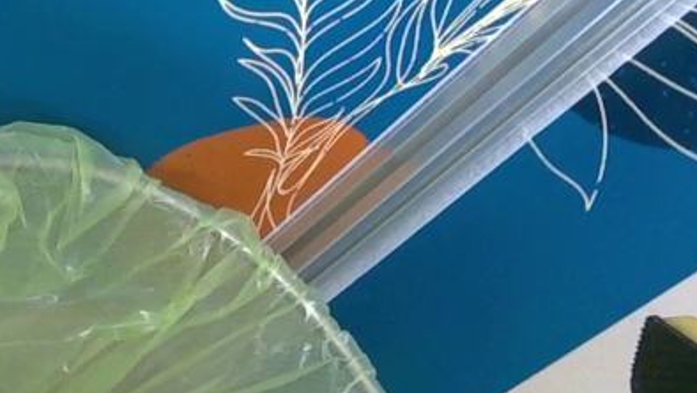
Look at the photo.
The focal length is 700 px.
Operator: Which half of the picture (right or left) would you mask so that the part of the light-green bag @ (x=48, y=257) disappears?
Robot: Left
Operator: In a list sorted by increasing x-coordinate, would an object exactly at the image centre come before or after the aluminium corner post @ (x=561, y=9)?
Robot: Before
Operator: If the light-green bag @ (x=48, y=257) were knocked straight sideways toward the closer of the photo's left and right edges, which edge would it head for, right or left?
Robot: Left
Operator: If the aluminium corner post @ (x=561, y=9) slid a bit leftward in the camera's view, would the room between it and the gripper become smaller or larger?
Robot: Smaller
